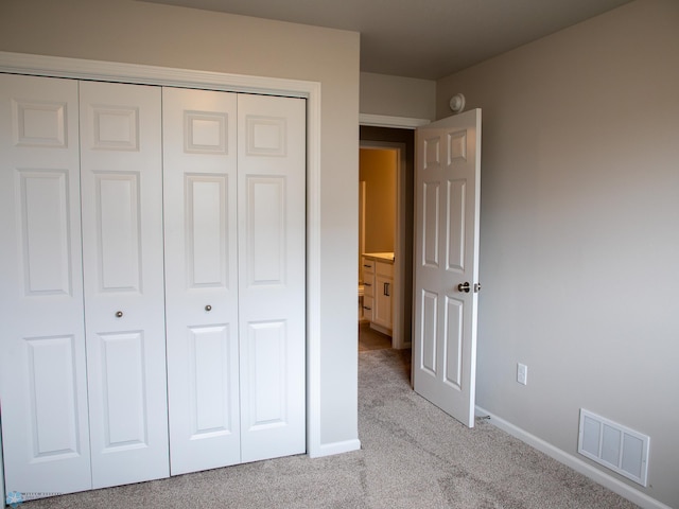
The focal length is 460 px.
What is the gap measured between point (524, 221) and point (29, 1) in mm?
2829

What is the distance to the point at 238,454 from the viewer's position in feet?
8.43

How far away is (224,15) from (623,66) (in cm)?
201

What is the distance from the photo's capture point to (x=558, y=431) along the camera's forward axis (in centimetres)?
265

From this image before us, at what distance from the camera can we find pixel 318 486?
2.36 m

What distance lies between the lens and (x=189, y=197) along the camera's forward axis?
2.41m

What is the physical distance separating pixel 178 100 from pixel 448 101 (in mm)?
2056

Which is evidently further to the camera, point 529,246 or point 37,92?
point 529,246

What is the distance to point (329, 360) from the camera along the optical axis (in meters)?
2.69

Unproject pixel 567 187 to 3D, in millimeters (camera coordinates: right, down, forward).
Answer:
(1270, -376, 2580)

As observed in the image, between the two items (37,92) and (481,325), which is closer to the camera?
(37,92)

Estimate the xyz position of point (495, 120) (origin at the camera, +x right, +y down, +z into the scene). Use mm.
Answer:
(1049, -900, 3100)

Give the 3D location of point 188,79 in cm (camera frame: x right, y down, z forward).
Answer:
(-76, -88, 232)

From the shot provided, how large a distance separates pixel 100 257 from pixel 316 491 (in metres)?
1.59

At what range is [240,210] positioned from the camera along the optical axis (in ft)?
8.16

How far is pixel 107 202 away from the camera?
228 cm

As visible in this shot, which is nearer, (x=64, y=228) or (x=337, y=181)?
(x=64, y=228)

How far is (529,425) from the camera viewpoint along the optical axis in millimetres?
2852

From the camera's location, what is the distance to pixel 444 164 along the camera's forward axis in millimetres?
3221

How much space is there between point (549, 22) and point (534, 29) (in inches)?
4.2

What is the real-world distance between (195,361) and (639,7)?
9.19 feet
